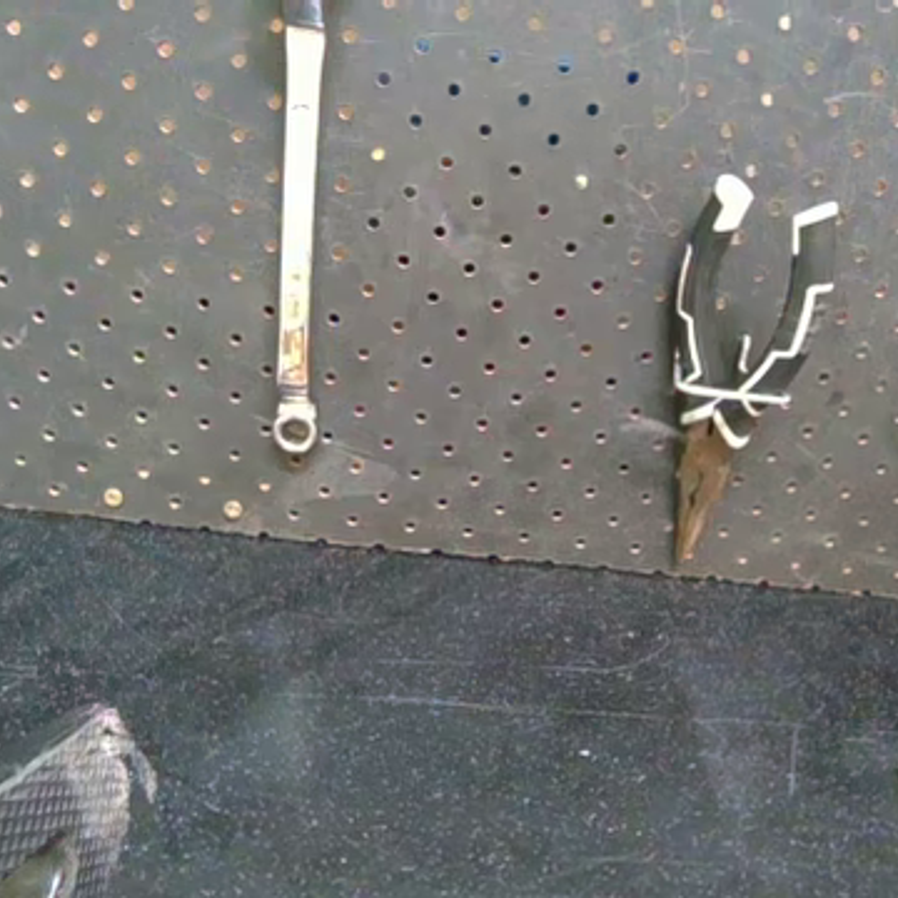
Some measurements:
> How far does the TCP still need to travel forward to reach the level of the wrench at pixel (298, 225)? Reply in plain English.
Depth-wise, along the approach, the wrench at pixel (298, 225) lies in front of the fingers by 244 millimeters.
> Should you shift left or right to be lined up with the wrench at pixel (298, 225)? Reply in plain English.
Relative to my fingers, the wrench at pixel (298, 225) is on my left.
